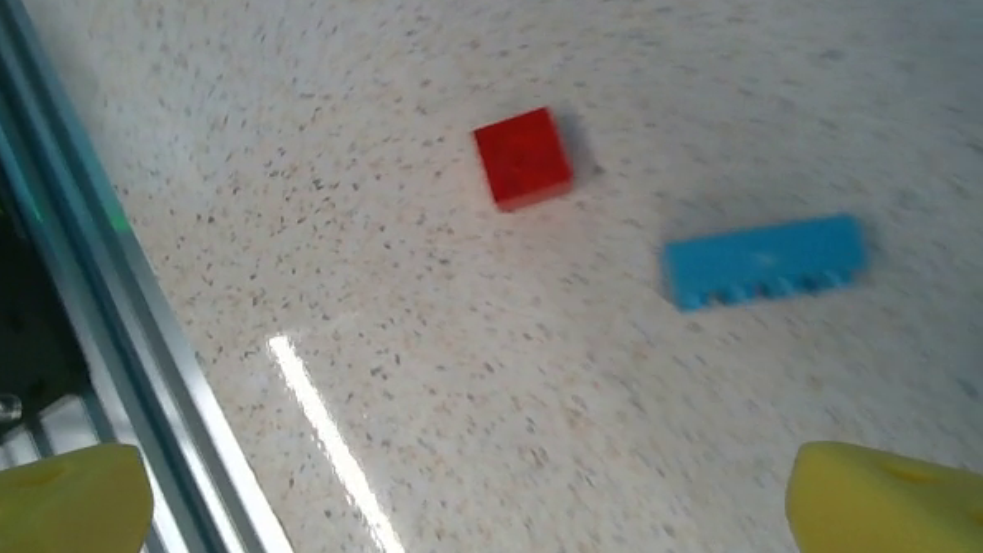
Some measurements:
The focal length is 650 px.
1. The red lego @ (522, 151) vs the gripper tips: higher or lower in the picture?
higher
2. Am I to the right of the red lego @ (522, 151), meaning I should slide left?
no
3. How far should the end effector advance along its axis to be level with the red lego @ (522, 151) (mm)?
173
